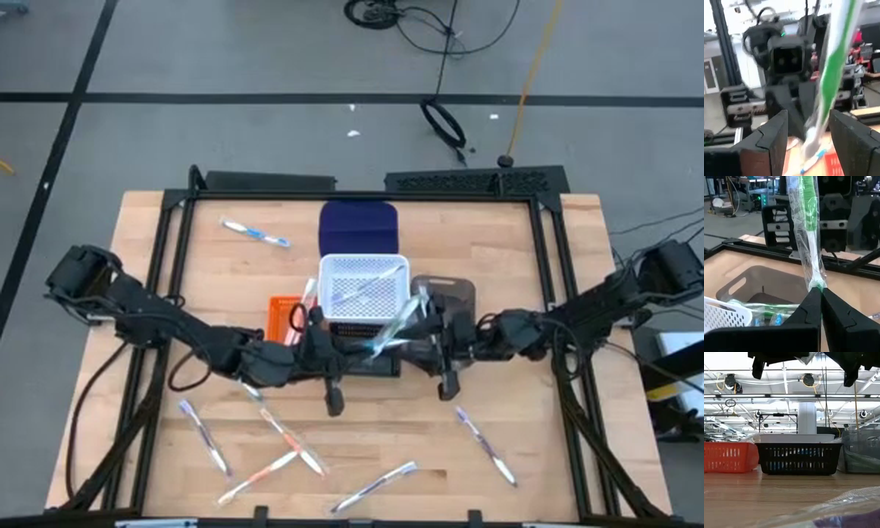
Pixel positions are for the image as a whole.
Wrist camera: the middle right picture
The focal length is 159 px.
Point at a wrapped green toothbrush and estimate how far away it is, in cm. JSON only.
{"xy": [806, 230], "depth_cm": 10.8}
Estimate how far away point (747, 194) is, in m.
4.424
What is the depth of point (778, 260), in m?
0.590
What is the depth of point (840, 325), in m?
0.064
